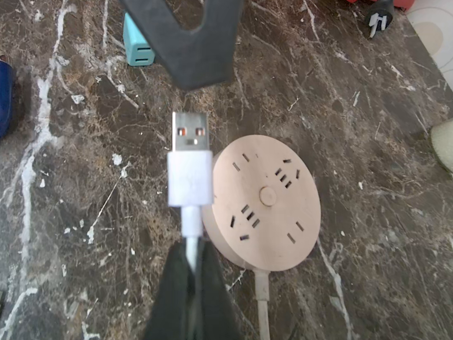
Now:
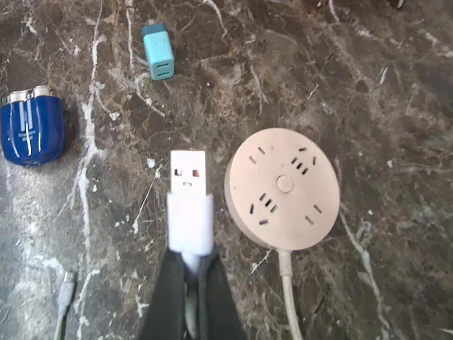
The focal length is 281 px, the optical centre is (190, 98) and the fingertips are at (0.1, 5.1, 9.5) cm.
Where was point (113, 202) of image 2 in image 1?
[65, 203]
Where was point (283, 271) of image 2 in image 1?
[259, 295]
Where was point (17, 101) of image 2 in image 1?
out of view
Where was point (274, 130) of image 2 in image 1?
[258, 137]
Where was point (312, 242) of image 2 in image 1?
[293, 262]
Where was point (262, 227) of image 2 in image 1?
[242, 243]
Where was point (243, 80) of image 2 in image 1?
[226, 82]
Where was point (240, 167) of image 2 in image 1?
[223, 174]
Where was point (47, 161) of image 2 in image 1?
out of view
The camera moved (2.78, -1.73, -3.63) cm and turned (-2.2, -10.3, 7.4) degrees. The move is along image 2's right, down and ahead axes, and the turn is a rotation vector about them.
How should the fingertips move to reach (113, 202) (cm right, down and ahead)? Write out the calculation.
Match in image 1: (65, 203)
Lens distortion: small
Corrected for the turn = (65, 203) rotated by (2.2, 10.3, -7.4) degrees = (135, 196)
Disparity in x = 135 - 113 = 22 px
Pixels from centre = 135 - 190 = -55 px
Depth = (focal length × move right - pixels from centre × move ahead) / disparity = (281 × 2.78 - (-55) × (-3.63)) / 22 = (781.18 - 199.65) / 22 = 581.53 / 22 = 26.4 cm
Right of the camera ≈ -7.3 cm
Down from the camera ≈ 9.1 cm
Offset = (right, down, depth) - fingertips = (-7.3, 9.1, 26.4) - (0.1, 5.1, 9.5) = (-7.4, 4.0, 16.9) cm
Between the fingers? no
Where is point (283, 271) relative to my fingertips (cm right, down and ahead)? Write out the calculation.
Match in image 1: (259, 295)
Lens distortion: small
Corrected for the turn = (259, 295) rotated by (2.2, 10.3, -7.4) degrees = (339, 278)
Disparity in x = 339 - 283 = 56 px
Pixels from centre = 339 - 190 = 149 px
Depth = (focal length × move right - pixels from centre × move ahead) / disparity = (281 × 2.78 - 149 × (-3.63)) / 56 = (781.18 - (-540.87)) / 56 = 1322.05 / 56 = 23.6 cm
Right of the camera ≈ 7.8 cm
Down from the camera ≈ 13.6 cm
Offset = (right, down, depth) - fingertips = (7.8, 13.6, 23.6) - (0.1, 5.1, 9.5) = (7.7, 8.5, 14.1) cm
Between the fingers? no
